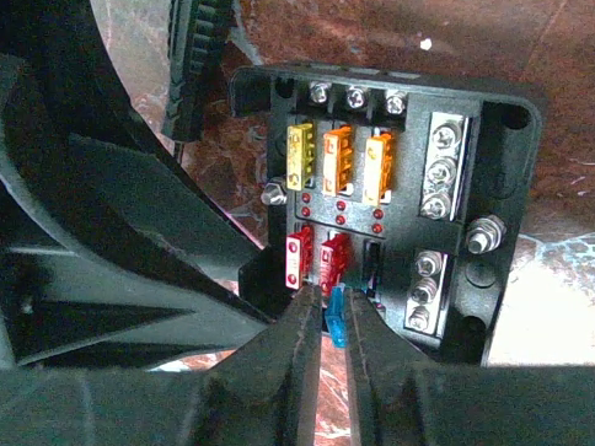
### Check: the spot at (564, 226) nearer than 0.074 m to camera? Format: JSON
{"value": false}

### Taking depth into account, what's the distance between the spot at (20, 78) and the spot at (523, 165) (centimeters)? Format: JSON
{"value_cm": 11.2}

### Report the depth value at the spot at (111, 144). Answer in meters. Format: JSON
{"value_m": 0.146}

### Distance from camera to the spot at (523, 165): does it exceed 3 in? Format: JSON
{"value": true}

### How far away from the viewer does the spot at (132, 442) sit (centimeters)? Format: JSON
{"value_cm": 3.3}

